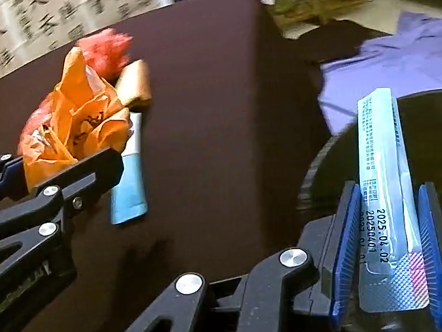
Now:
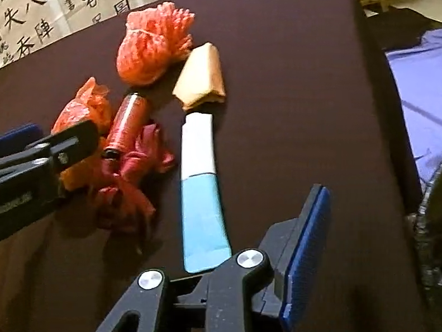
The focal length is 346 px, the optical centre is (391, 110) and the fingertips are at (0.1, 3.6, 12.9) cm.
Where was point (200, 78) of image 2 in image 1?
[131, 87]
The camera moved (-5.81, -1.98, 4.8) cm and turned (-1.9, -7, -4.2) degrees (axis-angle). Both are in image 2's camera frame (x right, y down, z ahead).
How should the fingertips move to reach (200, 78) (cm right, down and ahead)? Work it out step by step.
Match in image 1: (131, 87)
Lens distortion: too large to triangulate
Depth ≈ 19.1 cm
Right of the camera ≈ -11.9 cm
Down from the camera ≈ -1.9 cm
Offset = (right, down, depth) - fingertips = (-11.9, -1.9, 19.1) - (0.1, 3.6, 12.9) = (-12.0, -5.5, 6.2) cm
Between the fingers? no
